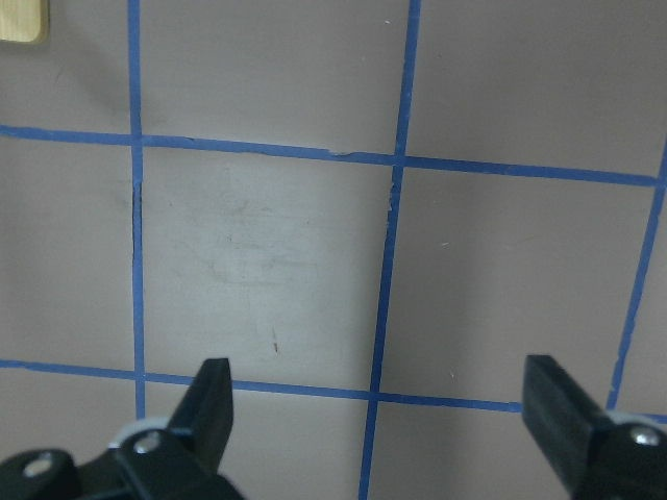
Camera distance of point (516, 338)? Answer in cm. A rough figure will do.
48 cm
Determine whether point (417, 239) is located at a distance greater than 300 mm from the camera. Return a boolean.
true
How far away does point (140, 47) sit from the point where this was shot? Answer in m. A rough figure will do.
0.42 m
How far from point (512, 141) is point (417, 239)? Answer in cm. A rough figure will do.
12 cm
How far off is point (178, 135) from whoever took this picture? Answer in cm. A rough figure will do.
44 cm
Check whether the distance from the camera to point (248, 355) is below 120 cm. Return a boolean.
true
